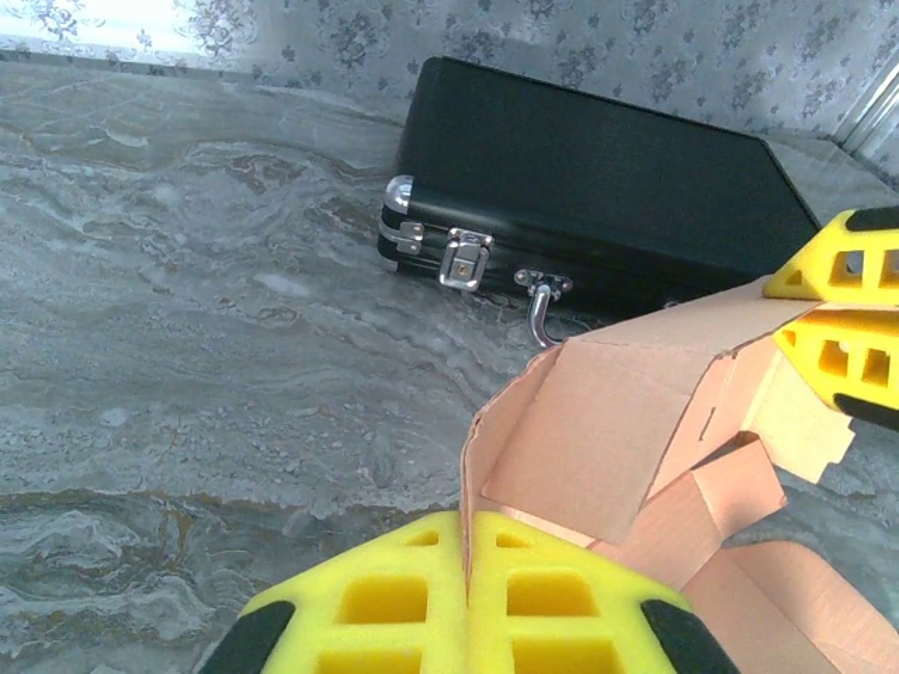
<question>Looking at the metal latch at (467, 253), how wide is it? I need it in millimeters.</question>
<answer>24 millimeters</answer>
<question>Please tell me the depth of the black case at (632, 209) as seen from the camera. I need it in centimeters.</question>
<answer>33.9 centimeters</answer>
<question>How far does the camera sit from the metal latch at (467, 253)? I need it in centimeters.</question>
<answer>31.4 centimeters</answer>
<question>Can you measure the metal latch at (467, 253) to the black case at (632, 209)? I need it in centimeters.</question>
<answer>11.0 centimeters</answer>
